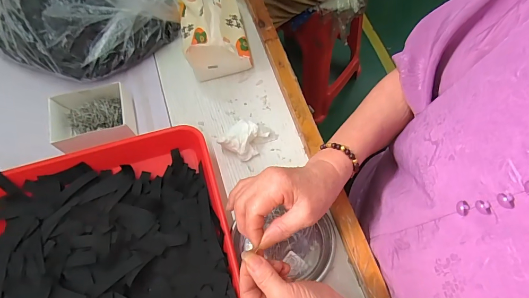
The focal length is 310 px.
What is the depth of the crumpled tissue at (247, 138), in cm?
45.4
